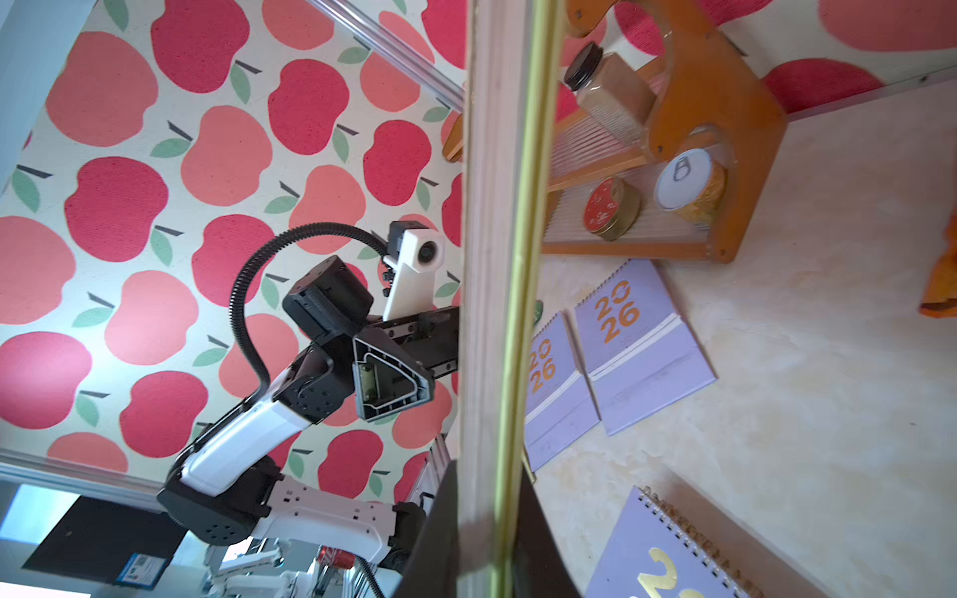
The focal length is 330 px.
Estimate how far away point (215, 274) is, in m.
0.703
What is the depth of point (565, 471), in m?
0.477
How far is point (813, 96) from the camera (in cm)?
39.3
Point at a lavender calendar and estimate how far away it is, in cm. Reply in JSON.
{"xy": [646, 364], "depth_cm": 43.3}
